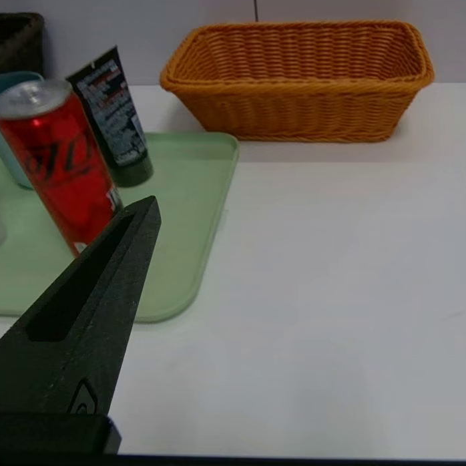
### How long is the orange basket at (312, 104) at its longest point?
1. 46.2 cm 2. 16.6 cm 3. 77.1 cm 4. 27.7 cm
4

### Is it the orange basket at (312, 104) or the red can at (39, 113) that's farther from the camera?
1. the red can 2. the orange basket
2

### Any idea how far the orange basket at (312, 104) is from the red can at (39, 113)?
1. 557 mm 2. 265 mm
2

